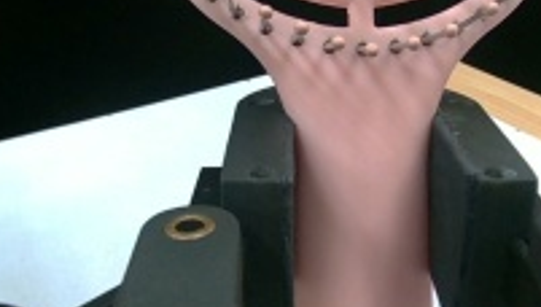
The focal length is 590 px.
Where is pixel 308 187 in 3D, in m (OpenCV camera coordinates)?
(0.006, 0.005, 0.093)

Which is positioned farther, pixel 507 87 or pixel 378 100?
pixel 507 87

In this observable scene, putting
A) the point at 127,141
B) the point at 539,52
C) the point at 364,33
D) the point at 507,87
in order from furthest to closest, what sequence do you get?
1. the point at 539,52
2. the point at 507,87
3. the point at 127,141
4. the point at 364,33

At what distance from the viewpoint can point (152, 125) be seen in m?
0.460

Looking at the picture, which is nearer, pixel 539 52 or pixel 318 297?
pixel 318 297

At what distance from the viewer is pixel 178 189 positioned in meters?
0.381

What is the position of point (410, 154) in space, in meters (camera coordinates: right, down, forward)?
(0.022, 0.000, 0.092)

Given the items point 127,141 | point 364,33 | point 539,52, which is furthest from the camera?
point 539,52

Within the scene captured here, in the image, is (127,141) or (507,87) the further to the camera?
(507,87)

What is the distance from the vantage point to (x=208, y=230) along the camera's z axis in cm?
7.2

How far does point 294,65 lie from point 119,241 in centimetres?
27.2

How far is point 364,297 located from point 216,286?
35 mm

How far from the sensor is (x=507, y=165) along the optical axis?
0.078 metres

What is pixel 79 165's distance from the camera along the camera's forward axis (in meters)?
0.412

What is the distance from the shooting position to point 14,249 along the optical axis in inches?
13.30

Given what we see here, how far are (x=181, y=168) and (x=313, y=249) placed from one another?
1.048 ft

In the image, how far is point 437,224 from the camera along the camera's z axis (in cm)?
8.9

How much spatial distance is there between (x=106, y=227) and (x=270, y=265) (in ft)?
0.953

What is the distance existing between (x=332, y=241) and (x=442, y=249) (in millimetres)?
17

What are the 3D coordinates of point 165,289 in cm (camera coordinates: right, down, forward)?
(-1.1, 1.4, 6.2)

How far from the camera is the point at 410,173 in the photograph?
0.092m

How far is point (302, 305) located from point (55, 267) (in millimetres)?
262

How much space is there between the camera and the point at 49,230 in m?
0.351
